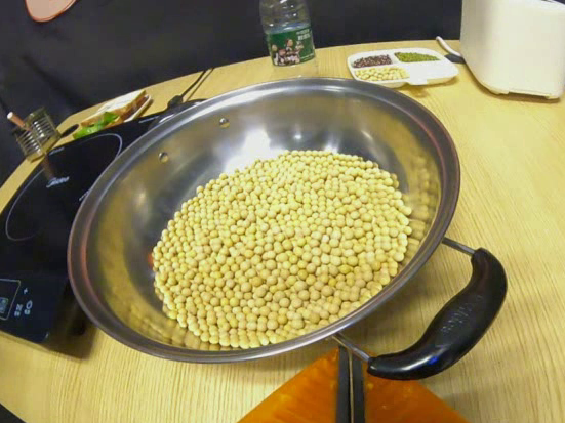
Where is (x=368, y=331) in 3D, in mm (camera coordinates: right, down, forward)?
(47, 79, 174)

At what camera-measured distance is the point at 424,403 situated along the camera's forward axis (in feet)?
0.284

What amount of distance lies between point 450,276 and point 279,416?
5.77 inches

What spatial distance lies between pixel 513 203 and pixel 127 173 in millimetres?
317

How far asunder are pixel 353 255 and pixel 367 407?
0.391 ft

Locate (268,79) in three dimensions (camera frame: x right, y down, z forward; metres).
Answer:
(-0.033, -0.254, 0.520)

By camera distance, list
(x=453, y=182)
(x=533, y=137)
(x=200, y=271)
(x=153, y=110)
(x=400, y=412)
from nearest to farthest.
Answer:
(x=400, y=412)
(x=453, y=182)
(x=200, y=271)
(x=533, y=137)
(x=153, y=110)

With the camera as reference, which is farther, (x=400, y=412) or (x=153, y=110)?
(x=153, y=110)

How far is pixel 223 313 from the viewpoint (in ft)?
0.639

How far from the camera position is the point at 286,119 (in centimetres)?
29.0

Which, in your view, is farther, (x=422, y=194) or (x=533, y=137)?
(x=533, y=137)

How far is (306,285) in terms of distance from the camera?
7.64 inches

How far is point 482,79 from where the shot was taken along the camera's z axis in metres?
0.333

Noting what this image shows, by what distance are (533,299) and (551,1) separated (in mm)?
403

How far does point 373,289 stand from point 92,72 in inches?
37.37

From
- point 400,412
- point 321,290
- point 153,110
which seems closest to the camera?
point 400,412

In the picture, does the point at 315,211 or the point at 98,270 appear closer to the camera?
the point at 98,270

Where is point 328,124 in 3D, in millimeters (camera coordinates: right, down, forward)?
(38, -86, 275)

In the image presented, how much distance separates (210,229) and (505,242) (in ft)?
0.716

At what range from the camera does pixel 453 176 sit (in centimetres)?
14.5

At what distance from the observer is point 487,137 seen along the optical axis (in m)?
0.276

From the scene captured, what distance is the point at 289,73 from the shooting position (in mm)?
397

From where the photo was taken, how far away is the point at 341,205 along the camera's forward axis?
23.2cm
